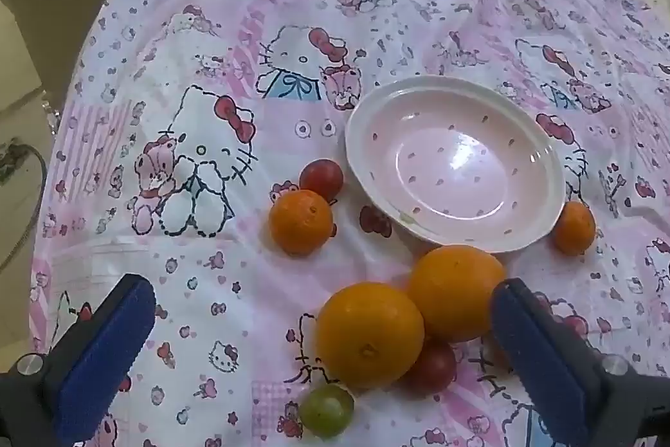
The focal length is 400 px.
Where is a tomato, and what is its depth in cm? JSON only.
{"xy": [320, 175], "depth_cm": 28.8}
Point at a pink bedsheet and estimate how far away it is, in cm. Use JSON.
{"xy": [235, 48], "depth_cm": 38.5}
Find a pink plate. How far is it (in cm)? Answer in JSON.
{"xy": [442, 152], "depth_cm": 35.2}
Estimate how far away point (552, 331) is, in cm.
7.3
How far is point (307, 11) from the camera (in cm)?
46.9
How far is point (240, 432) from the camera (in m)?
0.176
